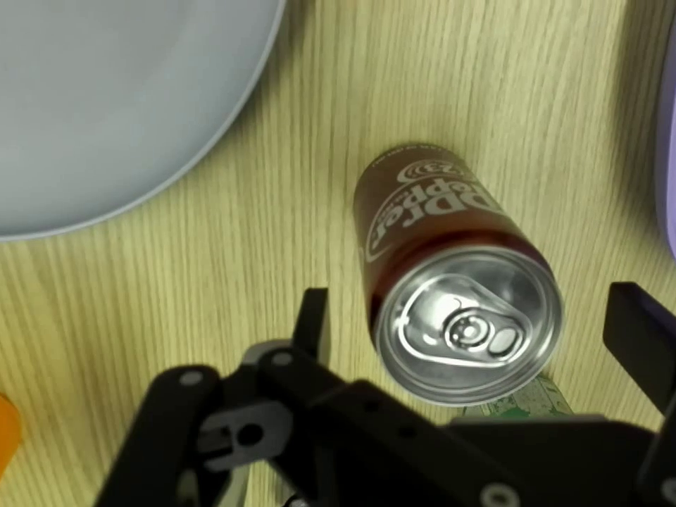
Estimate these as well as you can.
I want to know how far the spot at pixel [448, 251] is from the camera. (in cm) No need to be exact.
Roughly 14 cm from the viewpoint.
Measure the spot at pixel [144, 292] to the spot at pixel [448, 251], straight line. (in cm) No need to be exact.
roughly 17 cm
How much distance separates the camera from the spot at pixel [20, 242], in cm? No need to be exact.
I'd say 25 cm.
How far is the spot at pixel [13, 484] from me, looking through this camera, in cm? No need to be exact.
31 cm, roughly.
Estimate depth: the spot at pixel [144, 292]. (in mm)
Looks like 259 mm.
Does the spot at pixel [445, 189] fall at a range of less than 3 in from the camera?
No
